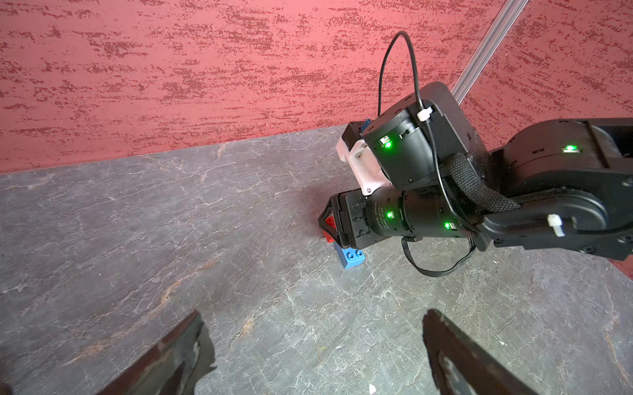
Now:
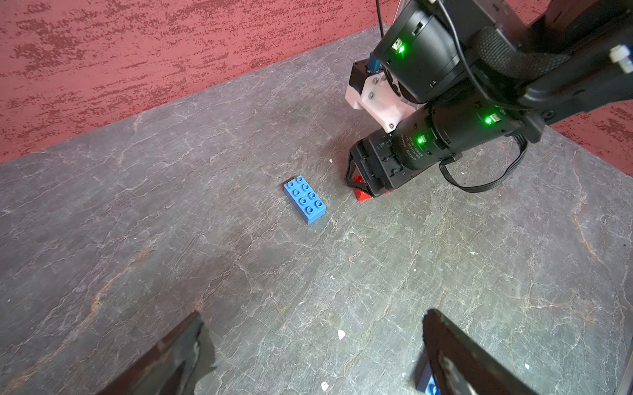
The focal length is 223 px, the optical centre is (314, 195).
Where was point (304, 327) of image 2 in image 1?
[338, 372]
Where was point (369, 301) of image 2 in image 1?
[400, 363]
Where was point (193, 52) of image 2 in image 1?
[279, 106]
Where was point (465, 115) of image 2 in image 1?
moved
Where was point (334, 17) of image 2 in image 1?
[391, 101]
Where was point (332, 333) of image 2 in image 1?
[364, 386]
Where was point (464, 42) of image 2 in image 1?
moved
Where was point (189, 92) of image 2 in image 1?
[264, 134]
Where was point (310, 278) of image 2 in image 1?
[348, 326]
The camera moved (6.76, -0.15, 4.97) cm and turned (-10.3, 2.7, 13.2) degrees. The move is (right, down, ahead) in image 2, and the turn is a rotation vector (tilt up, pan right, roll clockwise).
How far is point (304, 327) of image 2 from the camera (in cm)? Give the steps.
In image 1: (338, 372)
Lens distortion: small, but non-square pixels can throw off triangulation
Depth by eye ≈ 25.6 cm
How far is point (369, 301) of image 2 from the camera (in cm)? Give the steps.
In image 1: (400, 363)
Lens distortion: small, but non-square pixels can throw off triangulation
Depth by eye ≈ 27.6 cm
